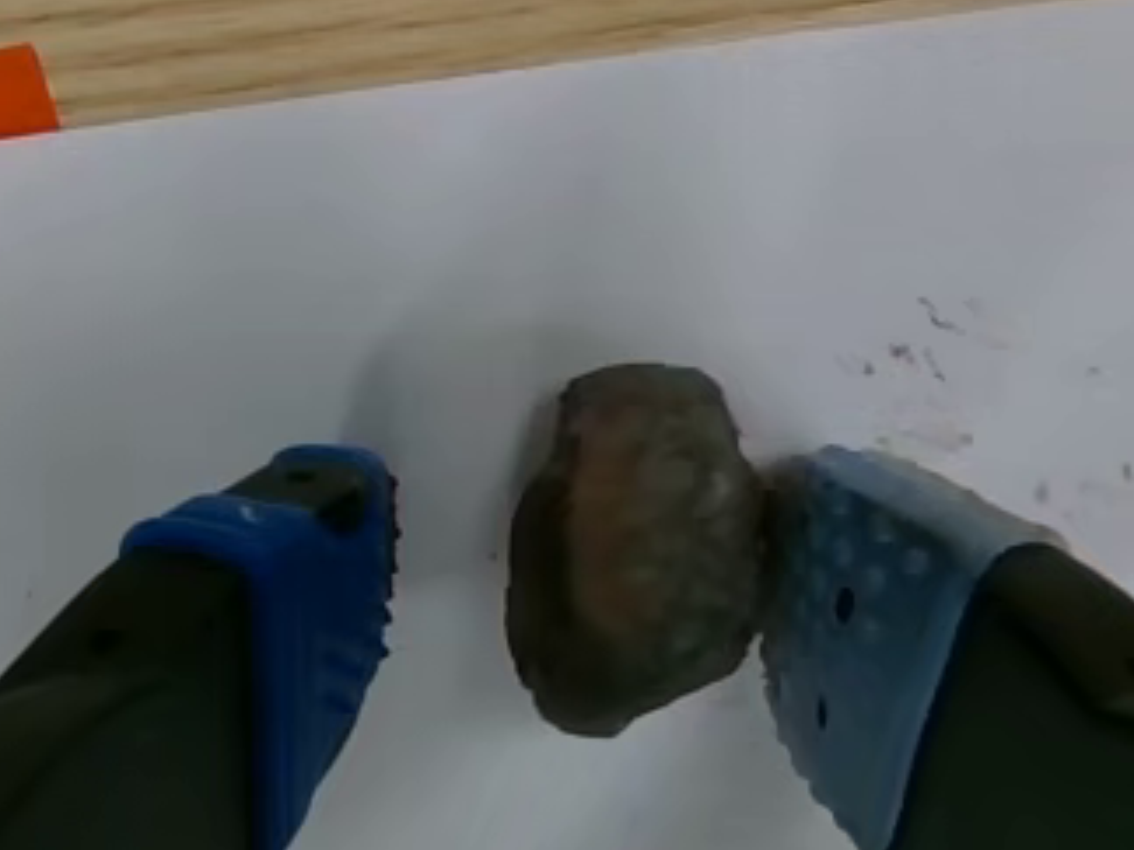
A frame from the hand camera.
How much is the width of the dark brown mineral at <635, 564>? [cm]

about 2.2 centimetres

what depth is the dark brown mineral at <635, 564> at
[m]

about 0.119 metres

